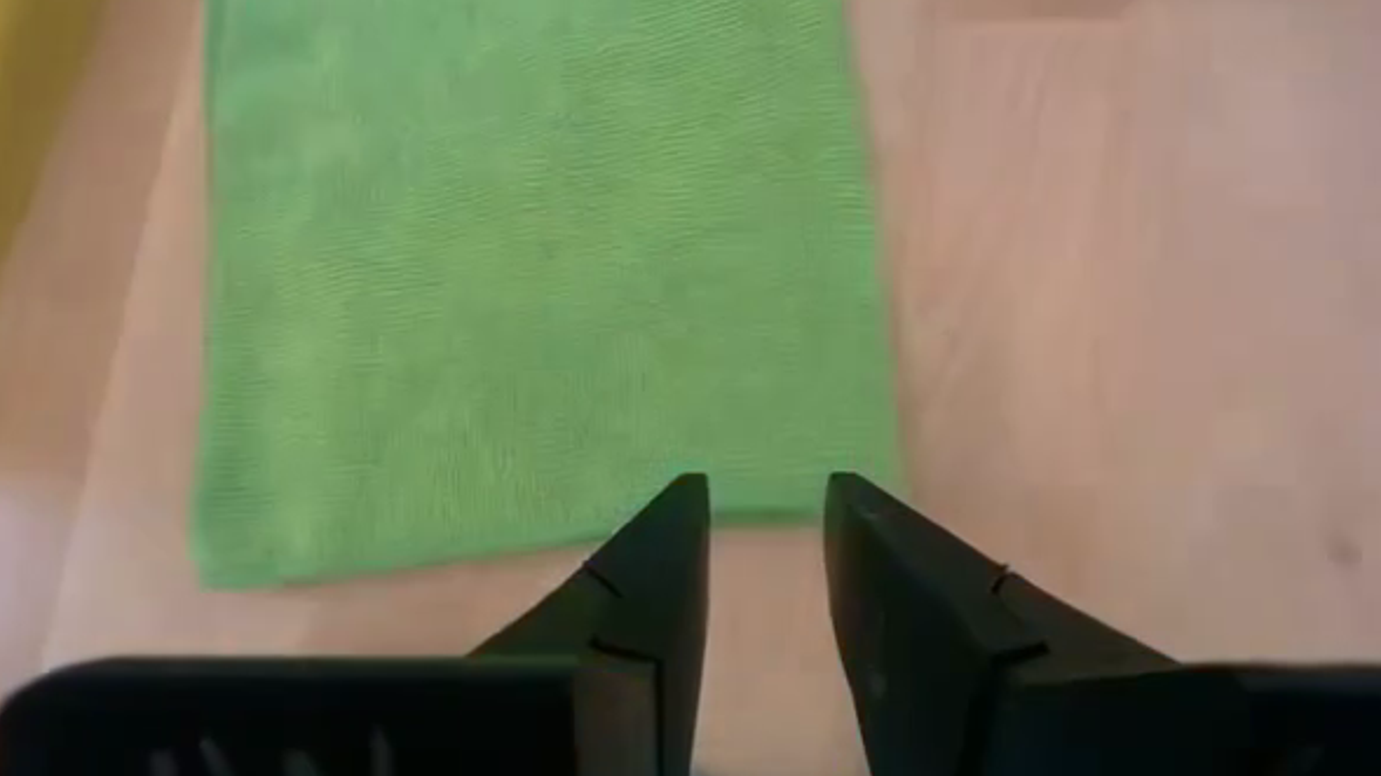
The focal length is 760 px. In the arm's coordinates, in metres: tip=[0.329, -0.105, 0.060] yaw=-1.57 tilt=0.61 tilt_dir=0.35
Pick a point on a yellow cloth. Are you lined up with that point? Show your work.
Yellow cloth: pixel (17, 5)
Where the gripper would land if lowered vertically: (805, 534)
Error right in the image ≈ -0.241 m
Error up in the image ≈ 0.167 m
Image right, in the arm's axes = (cos(yaw), sin(yaw)) = (cos(-1.57), sin(-1.57)) = (0.001, -1.000)
Image up, in the arm's axes = (-sin(yaw), cos(yaw)) = (1.000, 0.001)
Move = error right * image right + error up * image up = -0.241 * (0.001, -1.000) + 0.167 * (1.000, 0.001) = (0.167, 0.241) m
Goal = tip + move = (0.329, -0.105) + (0.167, 0.241) = (0.496, 0.136) m
Distance to move = sqrt(0.167^2 + 0.241^2) = 0.293 m
Lined up (within 0.02 m)? 0.293 >= 0.02, so no
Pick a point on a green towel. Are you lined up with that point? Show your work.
Green towel: pixel (549, 291)
Where the gripper would land if lowered vertically: (805, 534)
Error right in the image ≈ -0.062 m
Error up in the image ≈ 0.060 m
Image right, in the arm's axes = (cos(yaw), sin(yaw)) = (cos(-1.57), sin(-1.57)) = (0.001, -1.000)
Image up, in the arm's axes = (-sin(yaw), cos(yaw)) = (1.000, 0.001)
Move = error right * image right + error up * image up = -0.062 * (0.001, -1.000) + 0.060 * (1.000, 0.001) = (0.060, 0.062) m
Goal = tip + move = (0.329, -0.105) + (0.060, 0.062) = (0.389, -0.043) m
Distance to move = sqrt(0.060^2 + 0.062^2) = 0.086 m
Lined up (within 0.02 m)? 0.086 >= 0.02, so no
